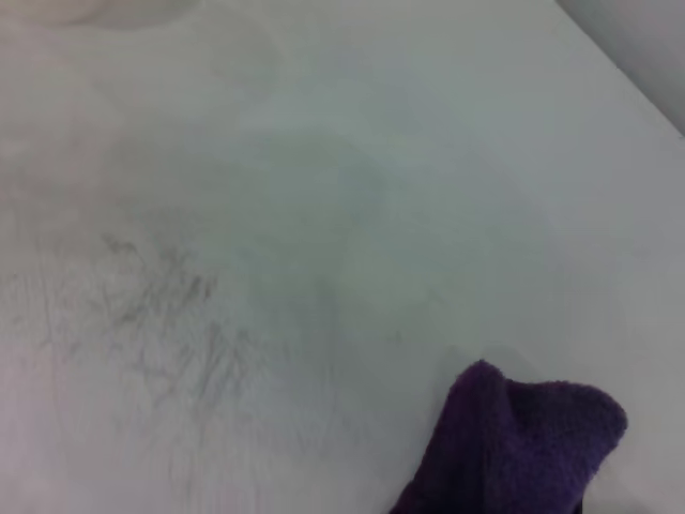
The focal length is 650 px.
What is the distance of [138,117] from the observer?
9.78 inches

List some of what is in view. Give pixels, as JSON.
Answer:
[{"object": "rag", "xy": [524, 451]}]

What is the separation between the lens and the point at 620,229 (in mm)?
291

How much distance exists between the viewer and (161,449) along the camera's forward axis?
204 mm

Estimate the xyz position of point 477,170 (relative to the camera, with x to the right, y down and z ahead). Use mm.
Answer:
(56, -38, 283)

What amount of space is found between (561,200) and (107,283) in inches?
7.53

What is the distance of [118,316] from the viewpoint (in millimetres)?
216

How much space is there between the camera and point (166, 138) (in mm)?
248

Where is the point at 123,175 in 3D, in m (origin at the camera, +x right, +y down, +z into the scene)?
(-0.082, -0.030, 0.237)

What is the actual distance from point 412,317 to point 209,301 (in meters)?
0.076

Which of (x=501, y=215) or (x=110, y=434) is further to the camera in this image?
(x=501, y=215)

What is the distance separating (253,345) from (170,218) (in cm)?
5.5

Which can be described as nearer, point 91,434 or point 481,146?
point 91,434

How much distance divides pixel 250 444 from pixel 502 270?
12.2 centimetres

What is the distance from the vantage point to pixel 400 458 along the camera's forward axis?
223 millimetres

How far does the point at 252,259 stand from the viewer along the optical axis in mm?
238

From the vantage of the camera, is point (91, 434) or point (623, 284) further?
point (623, 284)

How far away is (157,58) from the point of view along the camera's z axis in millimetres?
261
